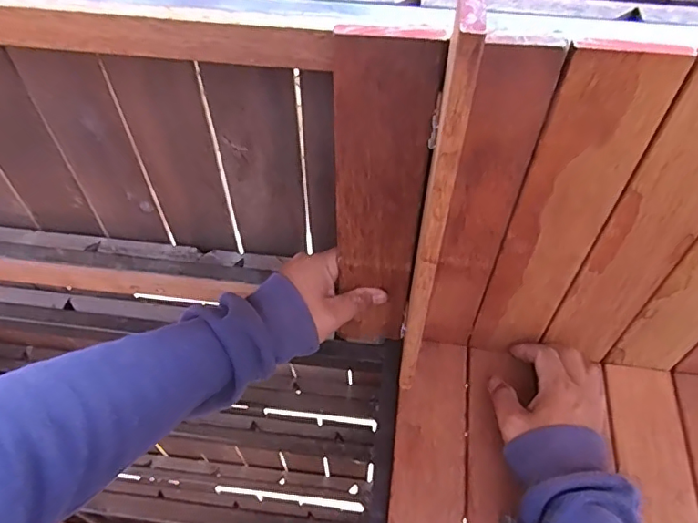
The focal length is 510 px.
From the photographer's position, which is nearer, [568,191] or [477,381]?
[568,191]

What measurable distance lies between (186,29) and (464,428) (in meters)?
0.40

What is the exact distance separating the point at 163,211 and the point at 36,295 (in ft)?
0.60

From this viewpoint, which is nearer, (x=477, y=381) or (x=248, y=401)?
(x=477, y=381)

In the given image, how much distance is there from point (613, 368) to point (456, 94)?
0.39 m

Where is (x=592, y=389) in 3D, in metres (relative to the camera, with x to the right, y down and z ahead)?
(0.217, 0.114, 0.453)

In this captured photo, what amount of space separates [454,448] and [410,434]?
4.1 centimetres

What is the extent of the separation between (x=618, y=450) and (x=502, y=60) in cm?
37.4

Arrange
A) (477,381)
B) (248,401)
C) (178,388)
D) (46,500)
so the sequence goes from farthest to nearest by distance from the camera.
(248,401)
(477,381)
(178,388)
(46,500)

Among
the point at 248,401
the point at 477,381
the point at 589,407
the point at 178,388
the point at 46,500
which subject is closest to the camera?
the point at 46,500

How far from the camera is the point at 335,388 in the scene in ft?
2.35

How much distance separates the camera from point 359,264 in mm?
445

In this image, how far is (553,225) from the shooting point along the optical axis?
0.38 m

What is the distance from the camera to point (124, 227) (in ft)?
1.81

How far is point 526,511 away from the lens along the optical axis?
0.39 meters

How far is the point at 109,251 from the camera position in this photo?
55.8 cm

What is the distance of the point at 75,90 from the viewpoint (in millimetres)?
426

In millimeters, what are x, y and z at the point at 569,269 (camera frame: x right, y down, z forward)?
(177, 6, 410)

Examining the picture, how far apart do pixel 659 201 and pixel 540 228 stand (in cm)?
7.8

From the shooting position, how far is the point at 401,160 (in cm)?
35.0

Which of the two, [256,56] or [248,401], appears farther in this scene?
[248,401]

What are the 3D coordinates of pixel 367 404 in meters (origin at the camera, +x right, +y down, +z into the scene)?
(0.026, 0.200, 0.713)

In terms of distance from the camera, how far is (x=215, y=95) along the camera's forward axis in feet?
1.35
